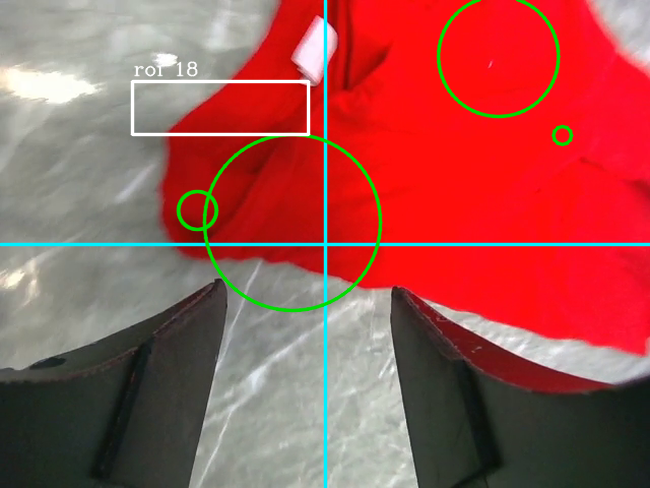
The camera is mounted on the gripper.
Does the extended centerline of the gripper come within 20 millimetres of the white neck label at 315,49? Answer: No.
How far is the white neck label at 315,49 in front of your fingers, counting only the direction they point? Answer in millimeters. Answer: 114
